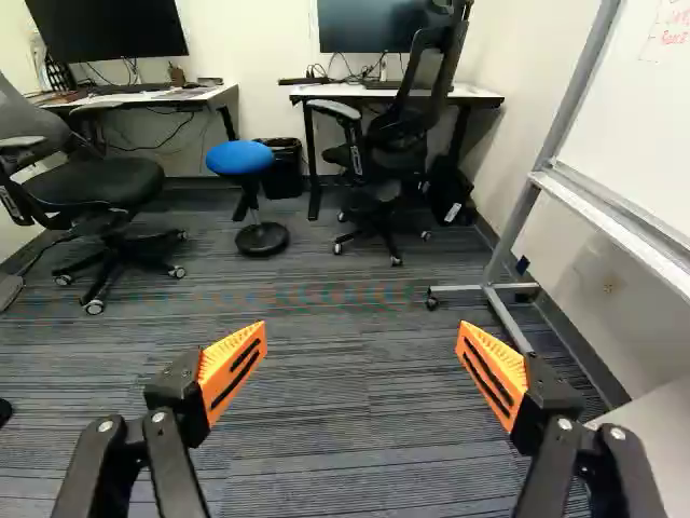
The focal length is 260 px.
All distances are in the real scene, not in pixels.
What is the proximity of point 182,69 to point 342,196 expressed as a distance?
1.355m

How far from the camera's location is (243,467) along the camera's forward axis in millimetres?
789

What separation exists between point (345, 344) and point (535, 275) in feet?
3.367

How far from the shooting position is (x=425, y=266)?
5.006ft

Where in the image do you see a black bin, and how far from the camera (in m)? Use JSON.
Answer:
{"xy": [283, 174], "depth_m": 1.975}

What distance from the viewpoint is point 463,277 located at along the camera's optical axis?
145.4 cm

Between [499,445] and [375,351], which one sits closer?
[499,445]

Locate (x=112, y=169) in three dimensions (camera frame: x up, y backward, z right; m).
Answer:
(0.460, -1.151, -1.104)

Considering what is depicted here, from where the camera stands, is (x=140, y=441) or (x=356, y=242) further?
(x=356, y=242)

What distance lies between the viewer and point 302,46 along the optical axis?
5.312 ft

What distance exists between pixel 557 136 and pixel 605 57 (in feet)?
0.669

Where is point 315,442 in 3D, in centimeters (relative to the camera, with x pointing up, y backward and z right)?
(-57.0, -84.3, -12.8)

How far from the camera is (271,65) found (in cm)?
168.3

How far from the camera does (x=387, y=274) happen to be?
1.462 metres

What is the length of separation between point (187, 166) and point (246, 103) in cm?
76.5

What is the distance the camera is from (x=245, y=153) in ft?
3.958

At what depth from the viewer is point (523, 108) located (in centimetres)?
135.8

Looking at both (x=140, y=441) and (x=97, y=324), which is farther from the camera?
(x=97, y=324)
